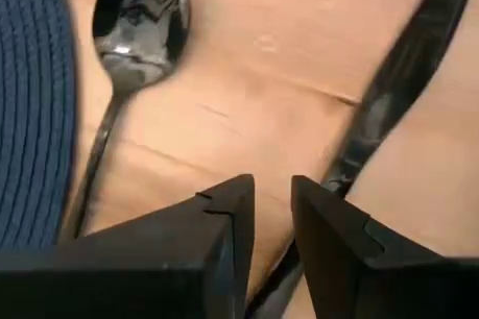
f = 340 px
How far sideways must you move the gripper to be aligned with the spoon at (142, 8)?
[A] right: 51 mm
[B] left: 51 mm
[B]
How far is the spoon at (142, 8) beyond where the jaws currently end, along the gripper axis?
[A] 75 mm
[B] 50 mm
[B]
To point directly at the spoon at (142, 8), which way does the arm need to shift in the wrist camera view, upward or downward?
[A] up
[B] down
[A]
